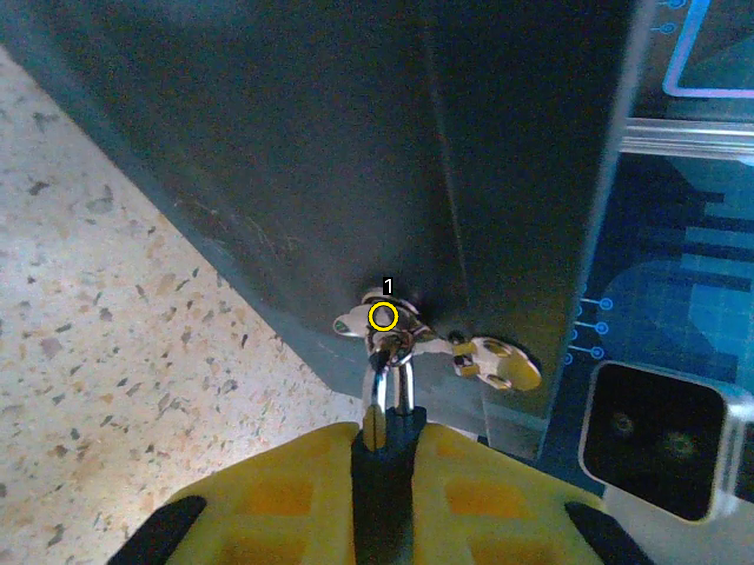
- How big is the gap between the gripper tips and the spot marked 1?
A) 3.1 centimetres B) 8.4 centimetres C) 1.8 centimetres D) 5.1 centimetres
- A
